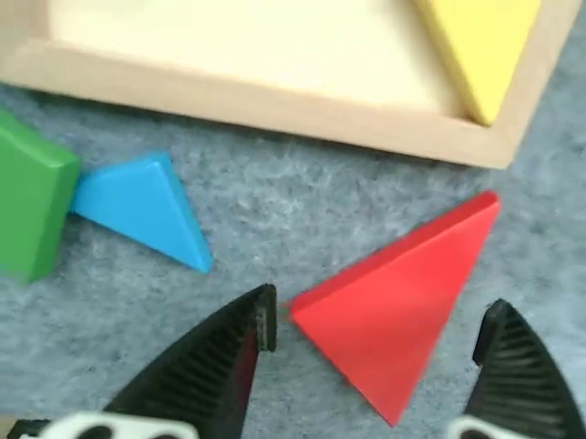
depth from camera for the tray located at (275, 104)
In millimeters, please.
93 millimeters
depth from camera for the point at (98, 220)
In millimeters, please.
105 millimeters
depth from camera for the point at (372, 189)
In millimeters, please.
114 millimeters
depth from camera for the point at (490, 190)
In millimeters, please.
115 millimeters
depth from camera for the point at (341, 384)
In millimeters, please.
151 millimeters
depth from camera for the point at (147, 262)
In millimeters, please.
121 millimeters
